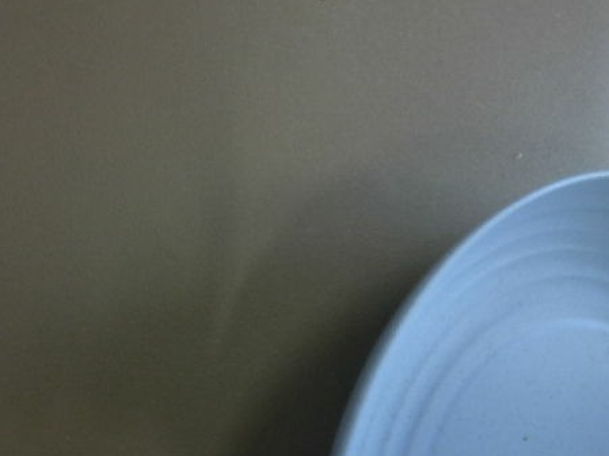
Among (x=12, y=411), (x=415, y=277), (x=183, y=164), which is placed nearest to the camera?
(x=12, y=411)

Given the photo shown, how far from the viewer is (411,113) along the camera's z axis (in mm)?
213

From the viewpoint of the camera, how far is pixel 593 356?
0.220m

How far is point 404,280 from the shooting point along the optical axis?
8.06 inches

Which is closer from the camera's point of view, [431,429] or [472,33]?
[431,429]

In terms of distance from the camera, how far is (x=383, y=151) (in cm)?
20.8

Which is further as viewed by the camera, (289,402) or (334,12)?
(334,12)

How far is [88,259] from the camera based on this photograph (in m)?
0.170

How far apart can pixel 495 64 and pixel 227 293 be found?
0.127 m

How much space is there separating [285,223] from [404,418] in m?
0.069

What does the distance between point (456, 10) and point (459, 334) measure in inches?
4.42

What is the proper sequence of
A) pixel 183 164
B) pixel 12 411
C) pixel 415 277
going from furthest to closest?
1. pixel 415 277
2. pixel 183 164
3. pixel 12 411

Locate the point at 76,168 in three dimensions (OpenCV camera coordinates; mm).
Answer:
(-62, -16, 172)

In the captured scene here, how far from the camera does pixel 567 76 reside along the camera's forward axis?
24.0cm

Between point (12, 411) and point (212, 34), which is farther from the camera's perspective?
point (212, 34)

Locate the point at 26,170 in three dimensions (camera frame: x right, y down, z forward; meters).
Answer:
(-0.074, -0.015, 0.167)

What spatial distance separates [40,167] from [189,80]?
0.049 m

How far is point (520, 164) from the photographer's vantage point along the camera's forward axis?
22.7 centimetres

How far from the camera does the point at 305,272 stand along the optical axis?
7.57 inches

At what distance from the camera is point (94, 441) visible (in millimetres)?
164

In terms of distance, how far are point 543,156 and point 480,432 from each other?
3.93 inches

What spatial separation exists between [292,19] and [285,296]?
0.087 m

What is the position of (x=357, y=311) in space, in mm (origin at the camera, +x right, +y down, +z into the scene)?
(17, 26, 197)
